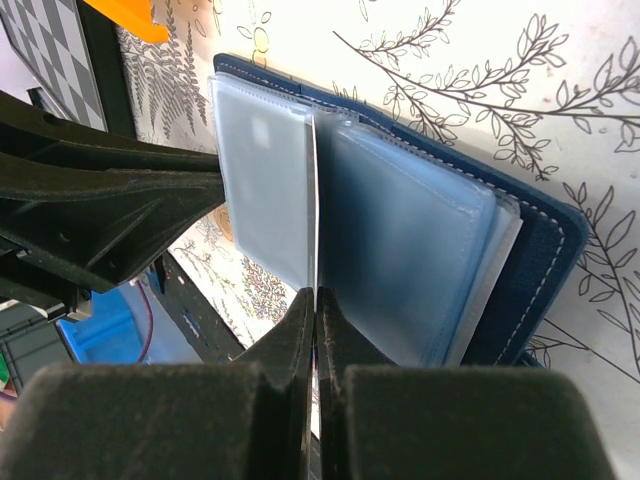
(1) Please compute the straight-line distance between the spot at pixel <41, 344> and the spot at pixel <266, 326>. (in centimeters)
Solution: Approx. 266.7 centimetres
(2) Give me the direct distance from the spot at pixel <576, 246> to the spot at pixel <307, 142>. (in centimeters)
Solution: Approx. 8.7 centimetres
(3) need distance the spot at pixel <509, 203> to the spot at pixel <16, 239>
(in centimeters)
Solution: Approx. 17.4 centimetres
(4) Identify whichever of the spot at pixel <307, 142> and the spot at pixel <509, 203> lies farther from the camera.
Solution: The spot at pixel <307, 142>
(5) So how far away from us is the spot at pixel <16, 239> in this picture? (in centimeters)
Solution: Approx. 15.2 centimetres
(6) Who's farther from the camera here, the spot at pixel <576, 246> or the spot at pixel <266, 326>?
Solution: The spot at pixel <266, 326>
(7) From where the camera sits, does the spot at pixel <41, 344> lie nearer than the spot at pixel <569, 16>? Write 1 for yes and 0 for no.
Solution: 0
